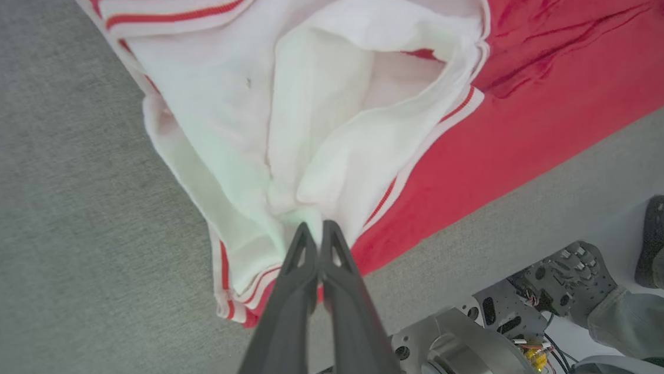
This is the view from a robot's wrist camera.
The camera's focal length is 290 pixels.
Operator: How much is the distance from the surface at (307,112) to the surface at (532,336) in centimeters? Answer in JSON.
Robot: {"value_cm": 67.4}
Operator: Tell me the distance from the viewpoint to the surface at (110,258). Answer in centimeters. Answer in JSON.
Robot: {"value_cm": 15.7}
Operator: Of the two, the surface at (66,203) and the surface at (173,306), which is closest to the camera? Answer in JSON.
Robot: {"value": "surface at (66,203)"}
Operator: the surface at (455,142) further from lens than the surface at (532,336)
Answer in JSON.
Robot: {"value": false}
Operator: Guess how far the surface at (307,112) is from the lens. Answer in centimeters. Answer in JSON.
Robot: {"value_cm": 13.7}
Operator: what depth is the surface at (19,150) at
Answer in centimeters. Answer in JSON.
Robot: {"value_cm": 13.6}
